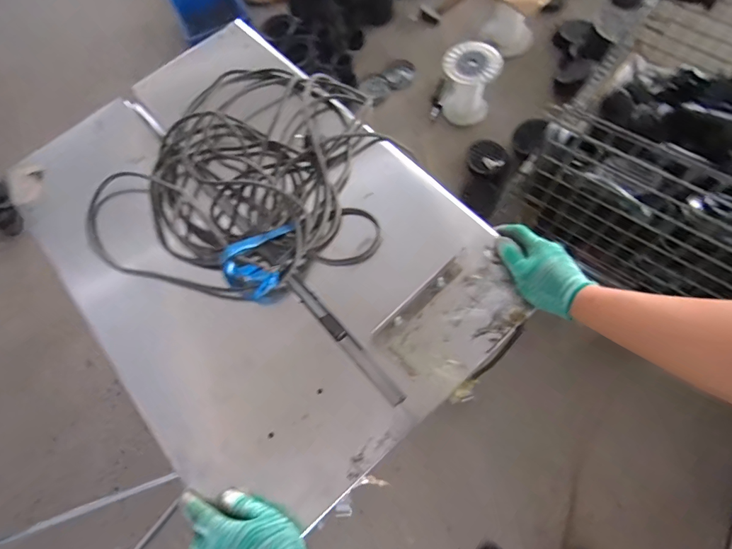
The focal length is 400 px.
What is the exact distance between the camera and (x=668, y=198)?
793mm

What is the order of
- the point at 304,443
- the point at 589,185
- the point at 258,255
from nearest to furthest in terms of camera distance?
the point at 304,443 < the point at 258,255 < the point at 589,185

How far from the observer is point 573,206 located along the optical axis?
3.178ft

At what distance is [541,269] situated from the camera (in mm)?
514

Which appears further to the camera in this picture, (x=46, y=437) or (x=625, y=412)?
(x=46, y=437)

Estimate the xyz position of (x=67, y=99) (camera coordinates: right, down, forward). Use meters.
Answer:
(-1.543, -0.906, 2.083)

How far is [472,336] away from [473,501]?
0.822 meters

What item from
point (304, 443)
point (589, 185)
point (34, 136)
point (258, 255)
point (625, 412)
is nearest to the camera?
point (304, 443)

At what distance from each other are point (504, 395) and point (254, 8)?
1.892m

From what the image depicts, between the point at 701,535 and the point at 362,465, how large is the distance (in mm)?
1033

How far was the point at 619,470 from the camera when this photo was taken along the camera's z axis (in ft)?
3.555

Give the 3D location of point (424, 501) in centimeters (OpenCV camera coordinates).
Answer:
(16.0, 62.3, 110.3)

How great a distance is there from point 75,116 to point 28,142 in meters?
0.255

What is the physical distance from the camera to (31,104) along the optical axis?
2.010m

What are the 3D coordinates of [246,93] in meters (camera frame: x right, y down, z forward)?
(-0.213, -0.323, 0.720)

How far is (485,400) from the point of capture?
3.958ft

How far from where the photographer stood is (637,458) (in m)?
1.075

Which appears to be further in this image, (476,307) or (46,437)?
(46,437)

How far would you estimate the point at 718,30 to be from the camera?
110.7 centimetres

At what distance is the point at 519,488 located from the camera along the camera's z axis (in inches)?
44.44

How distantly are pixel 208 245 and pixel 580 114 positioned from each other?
72.6 cm

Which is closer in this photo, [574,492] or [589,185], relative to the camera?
[589,185]

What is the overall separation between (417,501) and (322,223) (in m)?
0.885
